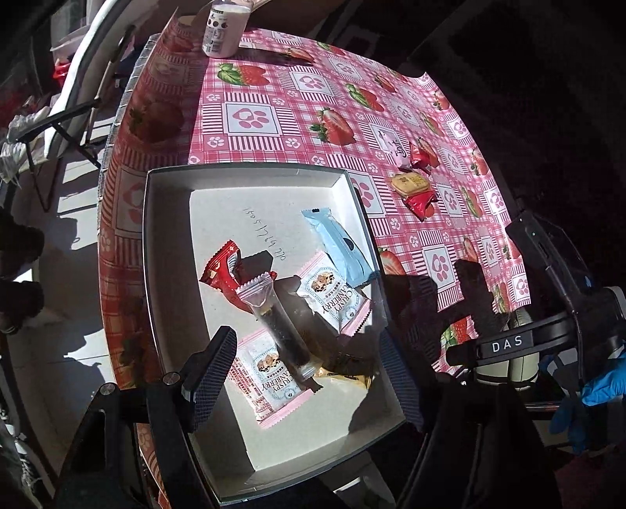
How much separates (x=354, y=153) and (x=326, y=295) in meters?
0.226

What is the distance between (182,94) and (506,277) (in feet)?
2.509

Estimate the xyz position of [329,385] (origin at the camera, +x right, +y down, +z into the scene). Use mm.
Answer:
(22, 117, 217)

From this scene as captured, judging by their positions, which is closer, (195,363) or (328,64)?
(195,363)

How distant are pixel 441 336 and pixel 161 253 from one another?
365 mm

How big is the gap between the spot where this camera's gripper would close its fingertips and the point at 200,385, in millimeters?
70

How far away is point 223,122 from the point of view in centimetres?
24.6

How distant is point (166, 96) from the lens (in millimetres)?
217

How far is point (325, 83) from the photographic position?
354 millimetres

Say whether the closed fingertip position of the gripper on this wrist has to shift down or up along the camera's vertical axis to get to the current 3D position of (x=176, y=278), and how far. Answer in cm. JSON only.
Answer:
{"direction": "up", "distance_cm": 2.5}

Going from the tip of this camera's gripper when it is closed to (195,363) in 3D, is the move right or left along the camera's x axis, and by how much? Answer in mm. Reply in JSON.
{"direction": "left", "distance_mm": 44}

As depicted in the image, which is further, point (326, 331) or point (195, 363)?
point (326, 331)

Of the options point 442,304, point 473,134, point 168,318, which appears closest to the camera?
point 168,318

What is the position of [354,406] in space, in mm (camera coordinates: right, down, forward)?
(50, 147, 221)

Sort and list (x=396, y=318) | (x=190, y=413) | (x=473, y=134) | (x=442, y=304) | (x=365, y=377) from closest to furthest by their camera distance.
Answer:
(x=190, y=413) → (x=365, y=377) → (x=396, y=318) → (x=442, y=304) → (x=473, y=134)

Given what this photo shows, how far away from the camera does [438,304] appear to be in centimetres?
31.7

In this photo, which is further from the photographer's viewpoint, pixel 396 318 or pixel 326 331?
pixel 396 318

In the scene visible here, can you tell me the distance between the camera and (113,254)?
0.474 ft

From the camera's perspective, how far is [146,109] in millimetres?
192

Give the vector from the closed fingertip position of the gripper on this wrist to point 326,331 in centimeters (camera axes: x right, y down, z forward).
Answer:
(1.9, 2.6, 9.3)

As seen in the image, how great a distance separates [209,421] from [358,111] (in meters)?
0.502

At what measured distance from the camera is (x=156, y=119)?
0.204m

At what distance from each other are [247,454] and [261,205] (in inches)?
9.57

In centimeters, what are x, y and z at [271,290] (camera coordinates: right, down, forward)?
(-2.7, 1.8, 17.9)

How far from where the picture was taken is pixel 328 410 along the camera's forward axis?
209mm

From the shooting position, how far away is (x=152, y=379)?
15.0 centimetres

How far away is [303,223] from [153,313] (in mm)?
170
